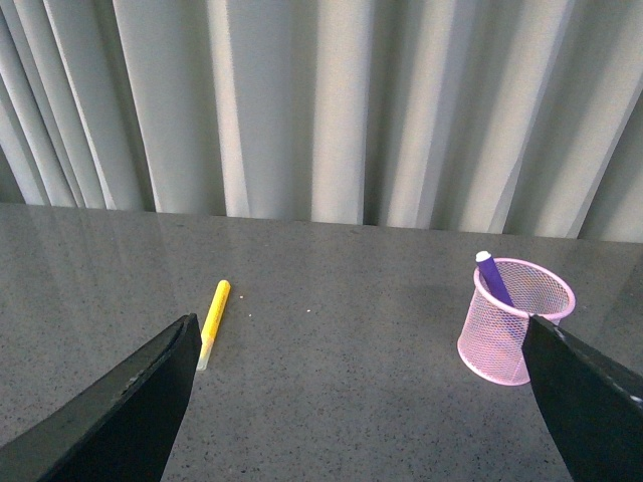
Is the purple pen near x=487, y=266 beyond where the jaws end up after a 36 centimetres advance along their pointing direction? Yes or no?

no

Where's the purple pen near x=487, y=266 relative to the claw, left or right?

From what I can see, right.

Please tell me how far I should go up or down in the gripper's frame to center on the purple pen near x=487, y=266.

You'd move 13.8 centimetres down.

